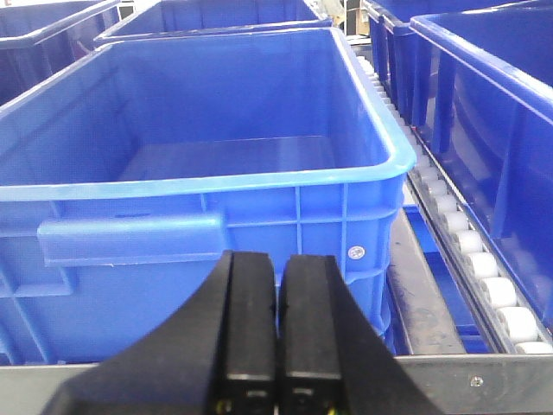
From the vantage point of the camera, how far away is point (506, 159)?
36.4 cm

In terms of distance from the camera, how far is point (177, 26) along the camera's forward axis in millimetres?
1054

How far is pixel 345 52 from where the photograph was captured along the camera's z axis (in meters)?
0.462

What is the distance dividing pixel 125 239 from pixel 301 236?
100 millimetres

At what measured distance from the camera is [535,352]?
1.036ft

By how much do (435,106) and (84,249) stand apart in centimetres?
45.5

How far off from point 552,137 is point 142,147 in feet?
1.711

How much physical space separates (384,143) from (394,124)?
32mm

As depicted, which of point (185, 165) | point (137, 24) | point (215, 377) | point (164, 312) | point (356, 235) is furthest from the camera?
point (137, 24)

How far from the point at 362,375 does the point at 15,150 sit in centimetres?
37.9

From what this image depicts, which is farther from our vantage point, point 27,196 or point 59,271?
point 59,271

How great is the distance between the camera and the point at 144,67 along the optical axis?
0.602 meters

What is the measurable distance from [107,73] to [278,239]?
41.4cm

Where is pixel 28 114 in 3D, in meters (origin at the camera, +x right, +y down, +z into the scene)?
(-0.214, -0.067, 0.387)

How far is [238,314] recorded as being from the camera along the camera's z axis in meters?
0.093

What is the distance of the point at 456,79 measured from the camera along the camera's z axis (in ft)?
1.534

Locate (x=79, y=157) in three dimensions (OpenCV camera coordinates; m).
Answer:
(-0.207, -0.034, 0.473)

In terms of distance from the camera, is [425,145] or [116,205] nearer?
[116,205]

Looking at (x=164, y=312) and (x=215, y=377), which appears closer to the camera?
(x=215, y=377)

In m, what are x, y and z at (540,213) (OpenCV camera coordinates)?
(0.210, 0.019, 0.329)

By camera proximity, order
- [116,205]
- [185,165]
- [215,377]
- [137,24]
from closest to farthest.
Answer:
1. [215,377]
2. [116,205]
3. [185,165]
4. [137,24]

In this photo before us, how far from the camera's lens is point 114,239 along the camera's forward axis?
0.234m

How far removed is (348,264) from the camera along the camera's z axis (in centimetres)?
26.8
